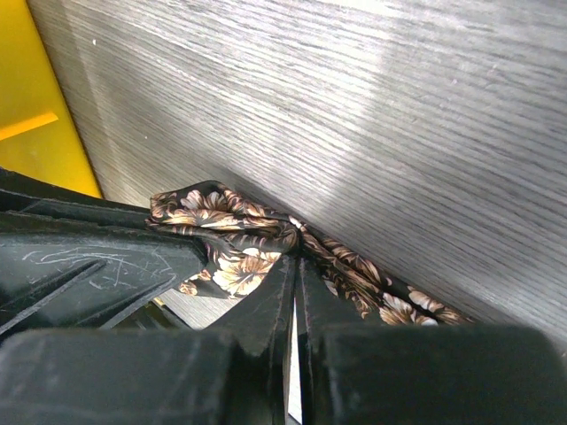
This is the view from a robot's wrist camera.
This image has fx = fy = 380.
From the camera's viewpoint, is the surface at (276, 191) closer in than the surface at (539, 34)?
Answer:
no
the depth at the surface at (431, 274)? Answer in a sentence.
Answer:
It's roughly 11.2 centimetres from the lens.
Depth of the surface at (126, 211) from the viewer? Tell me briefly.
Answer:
Depth: 15.0 centimetres.
